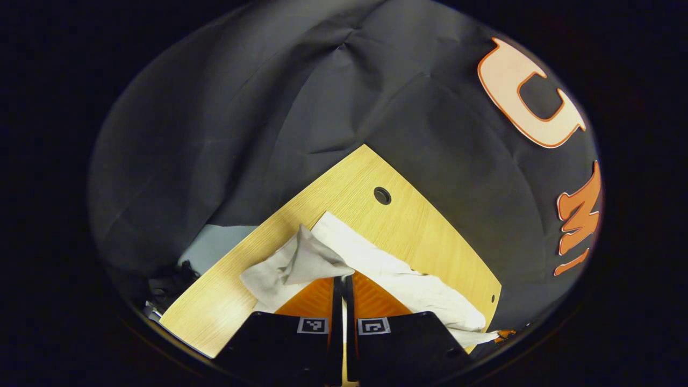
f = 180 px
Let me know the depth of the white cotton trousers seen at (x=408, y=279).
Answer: About 0.324 meters.
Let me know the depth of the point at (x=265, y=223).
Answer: About 0.276 meters.
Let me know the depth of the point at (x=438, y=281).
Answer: About 0.354 meters.
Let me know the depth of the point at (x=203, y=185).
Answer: About 0.416 meters.
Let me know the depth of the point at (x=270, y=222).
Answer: About 0.281 meters.
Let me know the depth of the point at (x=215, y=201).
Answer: About 0.540 meters.
